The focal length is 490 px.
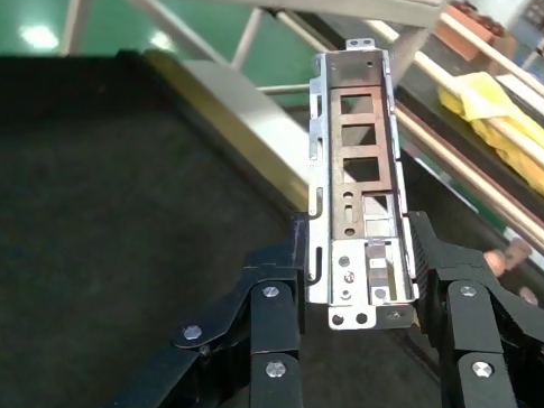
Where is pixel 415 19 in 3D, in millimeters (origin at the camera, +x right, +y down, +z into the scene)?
(174, -222, 580)

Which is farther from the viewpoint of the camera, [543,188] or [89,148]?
[543,188]

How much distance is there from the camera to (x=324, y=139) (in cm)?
18.9

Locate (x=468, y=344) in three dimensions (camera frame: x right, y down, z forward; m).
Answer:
(0.041, 0.030, 0.097)

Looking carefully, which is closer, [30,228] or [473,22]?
[30,228]

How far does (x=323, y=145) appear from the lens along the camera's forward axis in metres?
0.189

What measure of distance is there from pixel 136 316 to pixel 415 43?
1.649 feet

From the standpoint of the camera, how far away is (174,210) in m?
0.394

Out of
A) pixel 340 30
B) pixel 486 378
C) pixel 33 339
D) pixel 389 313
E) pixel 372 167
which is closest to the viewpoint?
pixel 486 378

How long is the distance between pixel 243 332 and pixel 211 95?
1.478ft

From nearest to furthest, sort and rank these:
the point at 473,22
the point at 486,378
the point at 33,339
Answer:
the point at 486,378
the point at 33,339
the point at 473,22

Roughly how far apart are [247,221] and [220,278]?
7.5cm

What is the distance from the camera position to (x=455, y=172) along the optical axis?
92.4 centimetres

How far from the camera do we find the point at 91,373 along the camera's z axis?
270 millimetres

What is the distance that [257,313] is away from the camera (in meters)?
0.115

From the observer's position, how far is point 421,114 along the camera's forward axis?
3.086 ft

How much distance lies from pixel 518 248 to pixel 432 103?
0.359m

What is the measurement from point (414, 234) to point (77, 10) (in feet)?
3.352

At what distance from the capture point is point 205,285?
0.349 m

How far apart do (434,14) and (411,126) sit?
364 mm

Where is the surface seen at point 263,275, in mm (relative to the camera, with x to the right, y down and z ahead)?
(-2, 19, 133)

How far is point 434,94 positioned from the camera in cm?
98.4

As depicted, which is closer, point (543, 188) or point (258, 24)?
point (543, 188)
